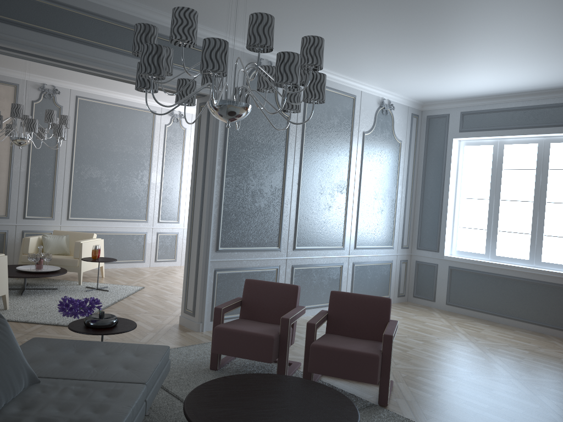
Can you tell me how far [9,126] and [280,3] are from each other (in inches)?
152

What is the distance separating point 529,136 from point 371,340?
3724mm

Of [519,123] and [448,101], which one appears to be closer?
[519,123]

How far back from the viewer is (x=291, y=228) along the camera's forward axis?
205 inches

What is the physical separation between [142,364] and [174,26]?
1676mm

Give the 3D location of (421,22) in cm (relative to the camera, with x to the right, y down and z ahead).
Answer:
(110, -141, 383)

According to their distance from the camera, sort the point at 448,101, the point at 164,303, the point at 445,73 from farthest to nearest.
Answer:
the point at 448,101 → the point at 164,303 → the point at 445,73

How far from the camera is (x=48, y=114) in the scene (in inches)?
207

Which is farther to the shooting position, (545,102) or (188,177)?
(188,177)

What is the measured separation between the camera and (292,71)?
7.07 feet

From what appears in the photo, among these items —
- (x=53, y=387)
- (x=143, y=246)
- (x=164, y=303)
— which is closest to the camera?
(x=53, y=387)

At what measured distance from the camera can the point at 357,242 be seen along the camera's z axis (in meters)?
5.97

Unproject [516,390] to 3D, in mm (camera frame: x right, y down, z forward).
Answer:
(1737, 1389, 3603)

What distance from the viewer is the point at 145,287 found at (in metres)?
6.41

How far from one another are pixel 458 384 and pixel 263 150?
2713mm

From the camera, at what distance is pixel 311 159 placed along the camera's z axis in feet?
17.6

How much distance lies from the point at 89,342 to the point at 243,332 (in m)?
0.99

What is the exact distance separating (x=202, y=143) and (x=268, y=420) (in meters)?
2.90

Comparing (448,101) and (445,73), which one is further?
(448,101)

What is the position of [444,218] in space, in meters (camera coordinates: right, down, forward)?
(2.15, 0.21, 6.44)

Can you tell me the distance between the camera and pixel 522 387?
3.67m

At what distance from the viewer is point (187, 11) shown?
208cm

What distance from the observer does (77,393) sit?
213 centimetres
